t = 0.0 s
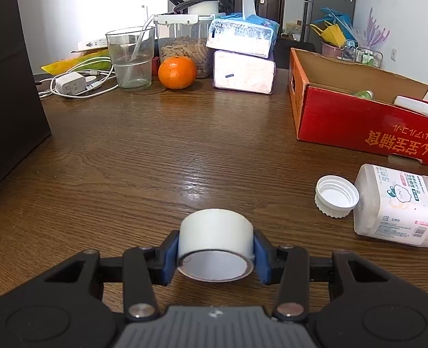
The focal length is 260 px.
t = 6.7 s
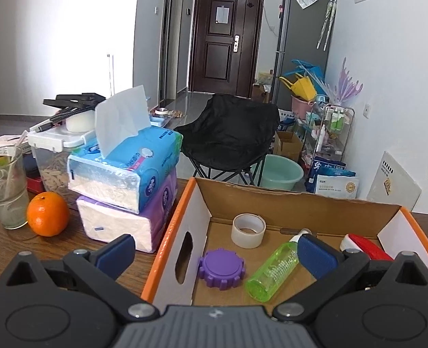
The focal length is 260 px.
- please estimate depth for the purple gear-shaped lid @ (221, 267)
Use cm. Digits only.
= 27.3
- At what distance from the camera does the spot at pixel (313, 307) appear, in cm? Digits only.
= 6.0
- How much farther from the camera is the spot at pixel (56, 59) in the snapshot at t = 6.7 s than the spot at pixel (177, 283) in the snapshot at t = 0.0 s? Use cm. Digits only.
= 216.0
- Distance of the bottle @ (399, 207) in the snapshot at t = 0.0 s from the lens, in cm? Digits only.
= 15.5
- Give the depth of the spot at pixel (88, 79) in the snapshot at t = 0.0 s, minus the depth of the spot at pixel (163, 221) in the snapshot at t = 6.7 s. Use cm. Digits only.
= 12.5
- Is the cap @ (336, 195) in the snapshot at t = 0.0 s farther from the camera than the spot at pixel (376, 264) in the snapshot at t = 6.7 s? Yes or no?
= yes
